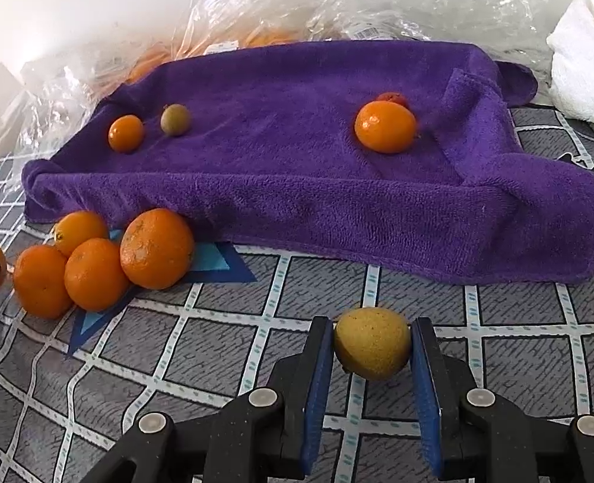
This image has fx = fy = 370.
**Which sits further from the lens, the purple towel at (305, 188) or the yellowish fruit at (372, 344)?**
purple towel

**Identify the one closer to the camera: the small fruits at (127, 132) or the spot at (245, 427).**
spot at (245, 427)

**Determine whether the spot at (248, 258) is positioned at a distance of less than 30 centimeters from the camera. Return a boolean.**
True

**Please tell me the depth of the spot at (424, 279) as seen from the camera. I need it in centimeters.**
15

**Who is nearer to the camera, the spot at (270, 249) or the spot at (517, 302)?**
spot at (517, 302)

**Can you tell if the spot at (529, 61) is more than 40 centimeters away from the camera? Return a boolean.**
False

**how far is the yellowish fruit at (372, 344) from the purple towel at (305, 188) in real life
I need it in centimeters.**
7

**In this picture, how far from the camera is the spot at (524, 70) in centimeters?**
23

